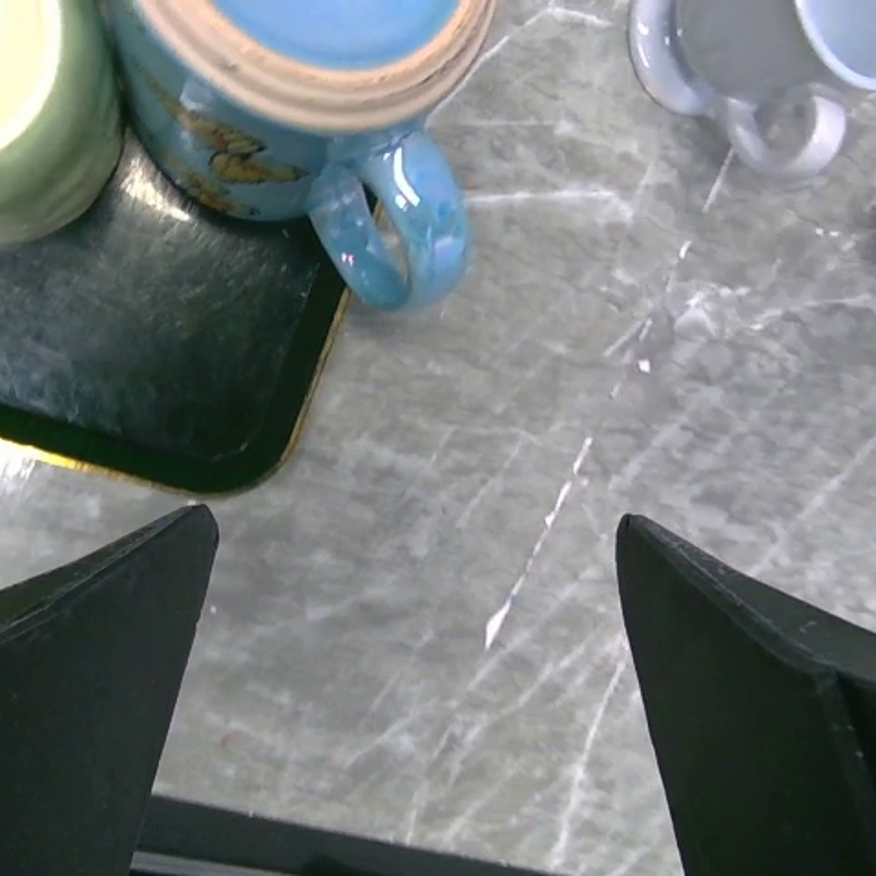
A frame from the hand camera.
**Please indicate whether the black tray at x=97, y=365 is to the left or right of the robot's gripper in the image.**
Left.

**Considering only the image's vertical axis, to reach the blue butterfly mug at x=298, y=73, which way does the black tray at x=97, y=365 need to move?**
Up.

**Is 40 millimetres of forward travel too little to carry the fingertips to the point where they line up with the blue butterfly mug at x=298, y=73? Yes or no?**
Yes.

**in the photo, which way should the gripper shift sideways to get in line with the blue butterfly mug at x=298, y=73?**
Left.

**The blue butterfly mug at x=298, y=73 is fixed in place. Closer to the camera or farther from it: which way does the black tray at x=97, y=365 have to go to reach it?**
Closer.

